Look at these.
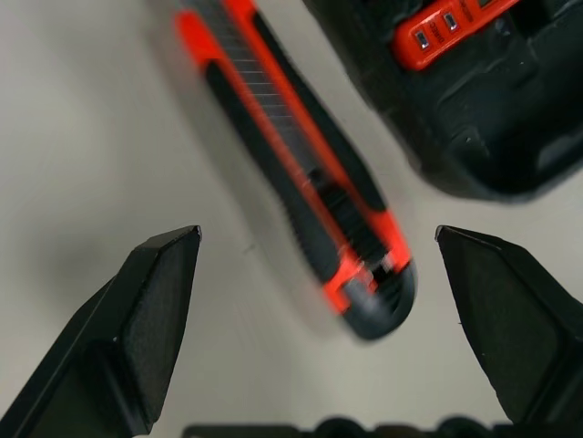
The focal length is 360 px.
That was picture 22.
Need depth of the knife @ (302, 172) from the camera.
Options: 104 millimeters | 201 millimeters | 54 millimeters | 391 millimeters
104 millimeters
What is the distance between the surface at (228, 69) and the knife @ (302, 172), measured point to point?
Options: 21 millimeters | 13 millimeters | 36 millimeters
36 millimeters
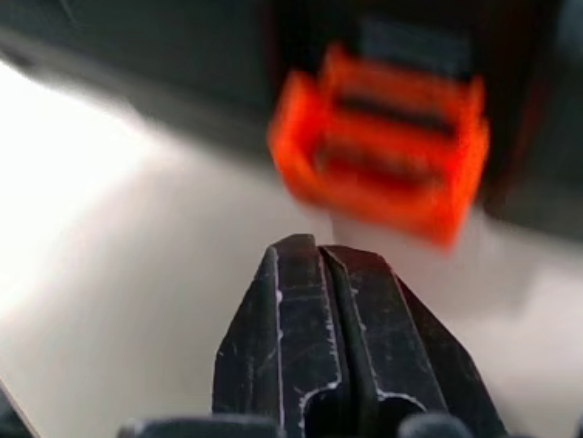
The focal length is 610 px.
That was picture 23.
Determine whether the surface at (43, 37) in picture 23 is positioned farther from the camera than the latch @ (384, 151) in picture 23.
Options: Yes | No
Yes
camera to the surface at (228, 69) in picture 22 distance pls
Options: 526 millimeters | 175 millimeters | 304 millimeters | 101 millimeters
101 millimeters
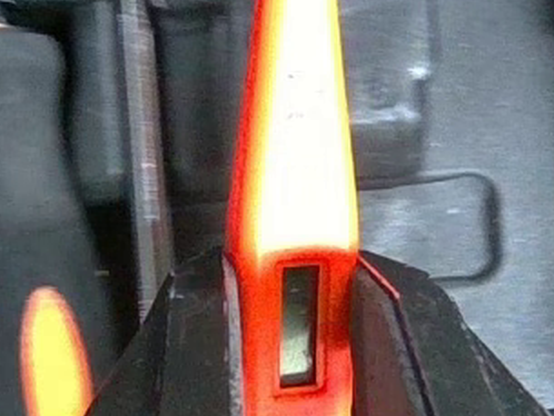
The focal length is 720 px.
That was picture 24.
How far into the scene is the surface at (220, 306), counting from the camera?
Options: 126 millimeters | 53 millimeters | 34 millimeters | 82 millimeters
82 millimeters
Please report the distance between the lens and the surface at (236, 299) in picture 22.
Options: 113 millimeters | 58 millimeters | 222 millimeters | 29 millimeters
113 millimeters
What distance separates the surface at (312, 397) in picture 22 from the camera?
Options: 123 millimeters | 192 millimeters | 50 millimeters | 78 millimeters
123 millimeters
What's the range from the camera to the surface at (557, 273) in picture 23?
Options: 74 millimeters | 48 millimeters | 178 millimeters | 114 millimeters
114 millimeters
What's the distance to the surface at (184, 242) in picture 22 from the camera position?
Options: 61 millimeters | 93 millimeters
93 millimeters
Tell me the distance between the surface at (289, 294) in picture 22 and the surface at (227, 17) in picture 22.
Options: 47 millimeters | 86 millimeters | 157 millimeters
86 millimeters
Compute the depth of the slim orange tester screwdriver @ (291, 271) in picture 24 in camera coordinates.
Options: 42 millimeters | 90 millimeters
90 millimeters
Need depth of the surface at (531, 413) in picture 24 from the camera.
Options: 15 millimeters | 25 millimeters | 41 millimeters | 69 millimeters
69 millimeters
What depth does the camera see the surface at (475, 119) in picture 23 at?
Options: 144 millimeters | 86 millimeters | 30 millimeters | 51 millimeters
86 millimeters
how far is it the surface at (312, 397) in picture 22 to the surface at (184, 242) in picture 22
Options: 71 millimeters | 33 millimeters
71 millimeters
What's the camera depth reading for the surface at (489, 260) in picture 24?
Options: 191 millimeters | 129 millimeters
129 millimeters
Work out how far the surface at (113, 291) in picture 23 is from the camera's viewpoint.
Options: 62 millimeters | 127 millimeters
127 millimeters
